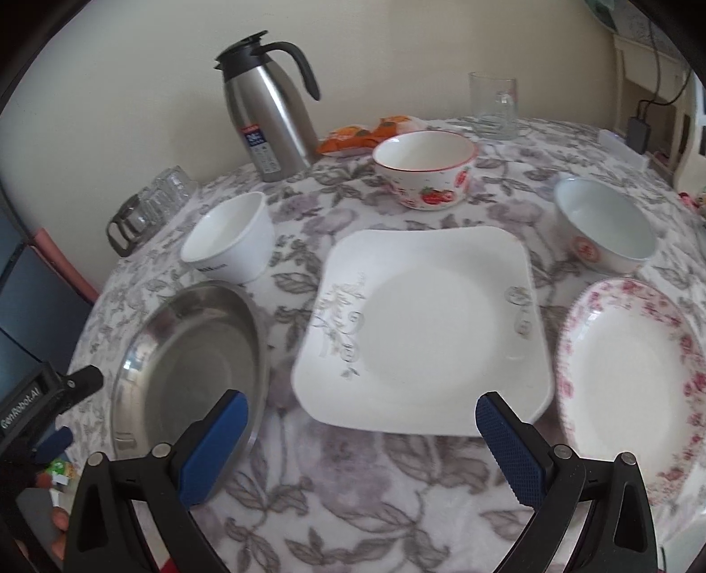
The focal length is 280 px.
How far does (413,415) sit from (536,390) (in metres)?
0.078

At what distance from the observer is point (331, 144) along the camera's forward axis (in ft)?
1.352

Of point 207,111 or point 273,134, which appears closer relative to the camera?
point 273,134

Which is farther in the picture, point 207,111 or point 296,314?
point 207,111

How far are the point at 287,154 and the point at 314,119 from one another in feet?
0.595

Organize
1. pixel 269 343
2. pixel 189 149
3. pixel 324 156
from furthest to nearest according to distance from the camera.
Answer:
pixel 189 149 > pixel 324 156 > pixel 269 343

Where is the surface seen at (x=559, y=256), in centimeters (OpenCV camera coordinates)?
(19.4, -3.4, 20.6)

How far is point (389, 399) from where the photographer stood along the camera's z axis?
0.557 ft

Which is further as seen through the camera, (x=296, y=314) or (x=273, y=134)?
(x=273, y=134)

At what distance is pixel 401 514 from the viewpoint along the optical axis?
0.407 feet

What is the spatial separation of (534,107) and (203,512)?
83.1 cm

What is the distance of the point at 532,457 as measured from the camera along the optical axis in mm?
55

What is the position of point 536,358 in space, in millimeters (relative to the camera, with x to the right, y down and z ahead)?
(115, 43, 140)

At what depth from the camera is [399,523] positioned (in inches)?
4.72

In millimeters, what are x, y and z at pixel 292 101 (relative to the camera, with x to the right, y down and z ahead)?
(-101, -312, 375)

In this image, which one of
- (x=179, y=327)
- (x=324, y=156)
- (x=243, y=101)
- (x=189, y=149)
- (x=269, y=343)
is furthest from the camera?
(x=189, y=149)

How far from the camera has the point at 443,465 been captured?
13.8 cm

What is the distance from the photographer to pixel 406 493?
132 mm

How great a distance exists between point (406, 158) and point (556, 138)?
12.81 inches

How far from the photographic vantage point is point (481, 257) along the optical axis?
0.685ft

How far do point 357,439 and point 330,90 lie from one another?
1.991 feet

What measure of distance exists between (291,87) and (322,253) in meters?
0.320

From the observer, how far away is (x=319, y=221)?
1.090 feet
